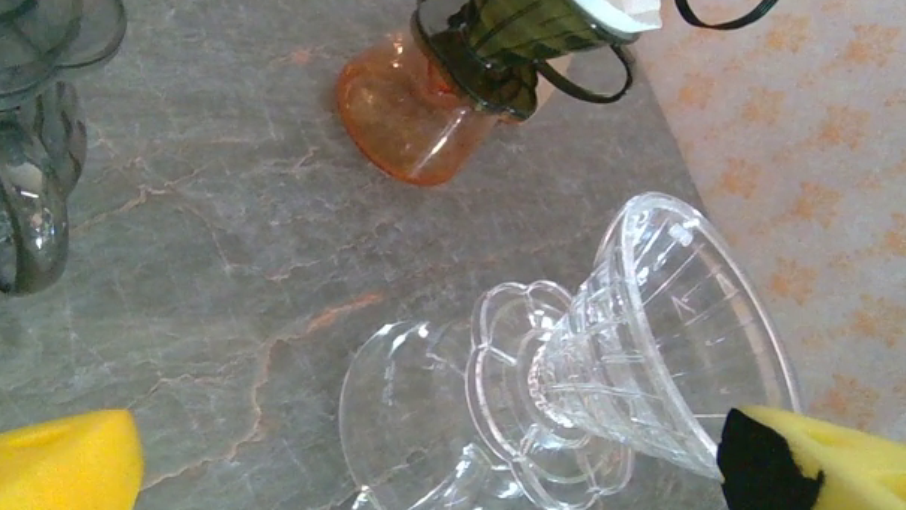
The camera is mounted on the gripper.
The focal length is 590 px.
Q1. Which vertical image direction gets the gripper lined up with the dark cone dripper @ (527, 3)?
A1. up

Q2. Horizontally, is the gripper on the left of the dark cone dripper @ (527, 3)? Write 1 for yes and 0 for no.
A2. 1

